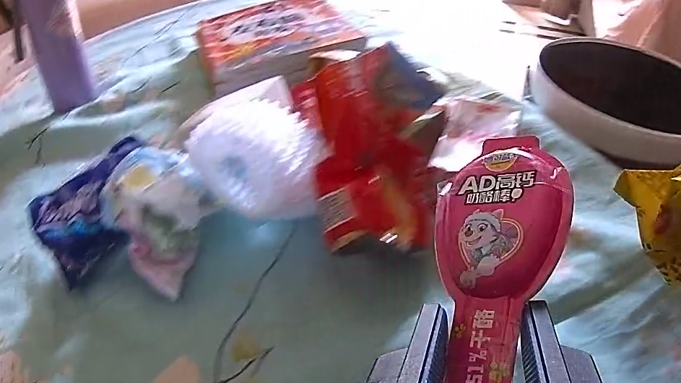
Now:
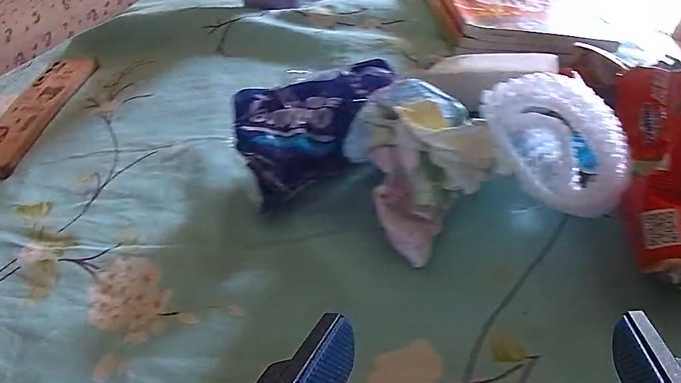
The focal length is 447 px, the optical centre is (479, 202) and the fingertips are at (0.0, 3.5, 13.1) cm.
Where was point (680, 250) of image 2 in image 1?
[354, 223]
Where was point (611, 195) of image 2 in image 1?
[299, 192]
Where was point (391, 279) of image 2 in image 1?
[159, 315]
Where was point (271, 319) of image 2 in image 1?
[88, 369]
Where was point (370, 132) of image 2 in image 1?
[112, 204]
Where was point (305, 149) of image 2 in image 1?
[82, 231]
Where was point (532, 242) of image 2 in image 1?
[268, 251]
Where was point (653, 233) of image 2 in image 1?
[331, 215]
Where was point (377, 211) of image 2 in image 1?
[135, 265]
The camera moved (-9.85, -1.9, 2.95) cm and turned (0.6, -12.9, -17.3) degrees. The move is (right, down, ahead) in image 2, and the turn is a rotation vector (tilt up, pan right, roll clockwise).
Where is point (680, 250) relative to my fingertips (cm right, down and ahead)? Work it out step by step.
Match in image 1: (354, 223)
Lens distortion: too large to triangulate
Estimated depth ≈ 17.7 cm
Right of the camera ≈ 8.6 cm
Down from the camera ≈ 2.0 cm
From the fingertips = (right, down, depth) - fingertips = (8.6, 2.0, 17.7) - (0.0, 3.5, 13.1) = (8.6, -1.5, 4.6) cm
Between the fingers? no
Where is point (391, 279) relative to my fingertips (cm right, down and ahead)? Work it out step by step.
Match in image 1: (159, 315)
Lens distortion: too large to triangulate
Estimated depth ≈ 19.9 cm
Right of the camera = (x - centre x) * depth / focal length = (391 - 479) * 19.9 / 447 = -3.9 cm
Down from the camera = (y - centre y) * depth / focal length = (279 - 202) * 19.9 / 447 = 3.4 cm
From the fingertips = (right, down, depth) - fingertips = (-3.9, 3.4, 19.9) - (0.0, 3.5, 13.1) = (-3.9, -0.1, 6.8) cm
Between the fingers? no
